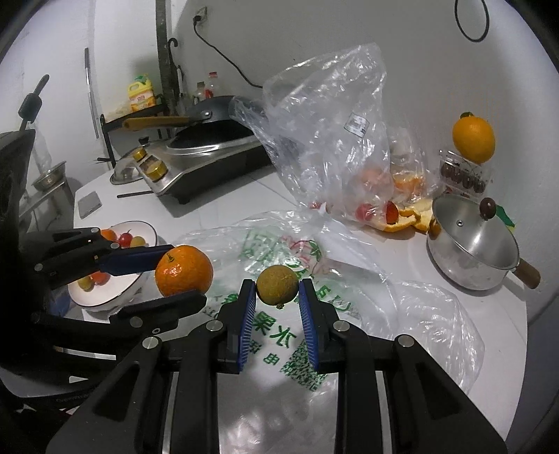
<question>Point to a pan. It may not be in the frame, in which case answer "not visible".</question>
<answer>column 221, row 109</answer>
